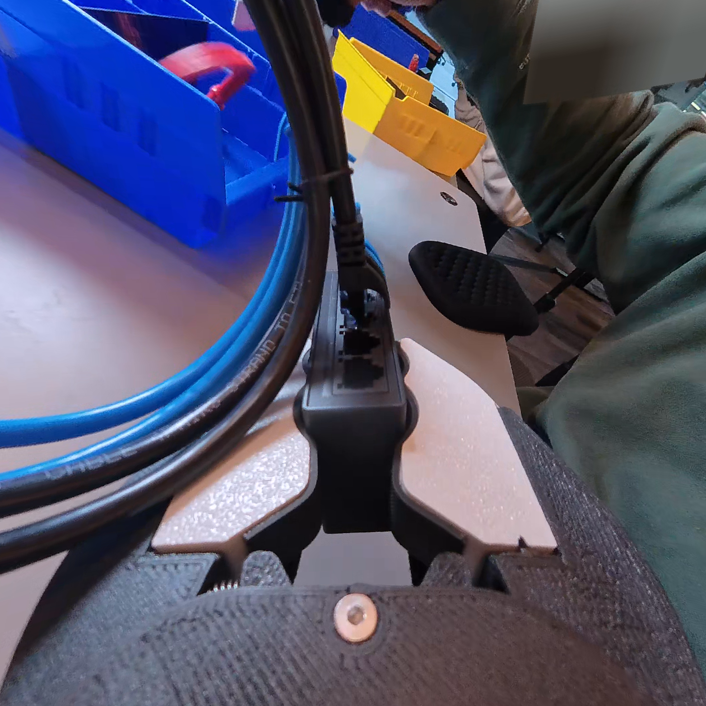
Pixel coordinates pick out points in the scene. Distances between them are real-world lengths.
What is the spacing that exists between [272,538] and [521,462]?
54 millimetres

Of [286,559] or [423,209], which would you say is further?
[423,209]

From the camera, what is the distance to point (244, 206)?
258 mm

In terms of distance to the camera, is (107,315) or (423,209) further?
(423,209)

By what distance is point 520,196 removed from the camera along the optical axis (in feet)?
1.31

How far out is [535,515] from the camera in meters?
0.07

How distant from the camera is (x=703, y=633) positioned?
7.24 inches

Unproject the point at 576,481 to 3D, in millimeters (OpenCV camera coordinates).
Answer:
(46, 26, 73)

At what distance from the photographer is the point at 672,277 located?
290mm

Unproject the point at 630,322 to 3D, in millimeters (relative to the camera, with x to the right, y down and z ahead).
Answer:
(244, -26, 318)

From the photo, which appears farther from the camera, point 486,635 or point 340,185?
point 340,185

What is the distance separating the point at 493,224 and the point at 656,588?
3.794 feet

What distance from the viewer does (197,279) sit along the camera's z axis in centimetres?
25.4

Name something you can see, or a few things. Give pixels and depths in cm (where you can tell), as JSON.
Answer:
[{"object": "blue bin", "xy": [112, 90], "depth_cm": 20.9}, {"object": "black ethernet cord", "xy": [349, 235]}, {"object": "black switch", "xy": [354, 432], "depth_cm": 8.4}, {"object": "blue cord", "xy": [225, 362]}, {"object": "green sweatshirt", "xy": [675, 310], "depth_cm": 29.0}]

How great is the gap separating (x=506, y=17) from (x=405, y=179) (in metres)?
0.28

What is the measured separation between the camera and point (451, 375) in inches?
4.17

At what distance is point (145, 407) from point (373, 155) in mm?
592

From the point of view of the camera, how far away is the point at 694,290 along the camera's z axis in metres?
0.28
